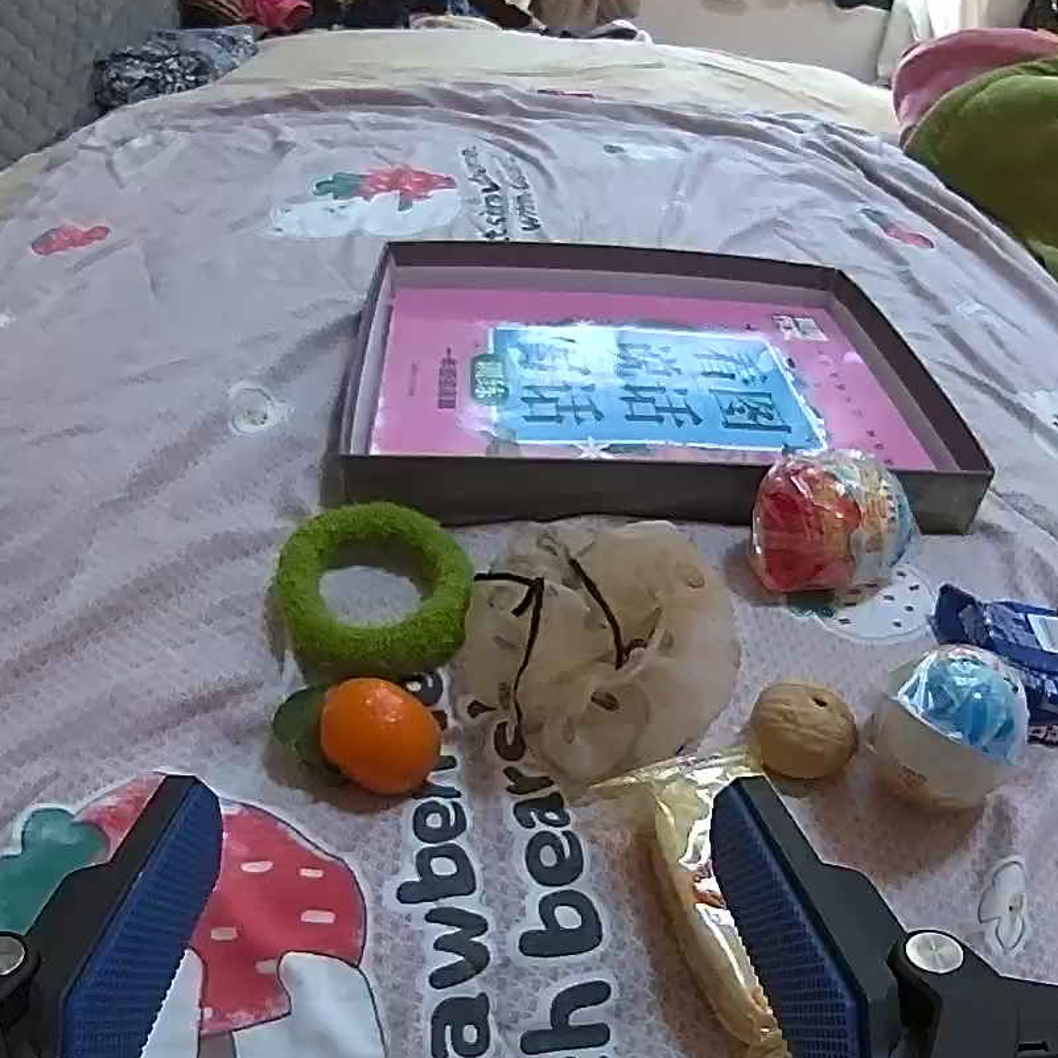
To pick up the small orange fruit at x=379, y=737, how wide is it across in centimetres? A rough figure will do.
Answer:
about 4cm
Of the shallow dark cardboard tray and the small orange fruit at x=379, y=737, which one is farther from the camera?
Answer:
the shallow dark cardboard tray
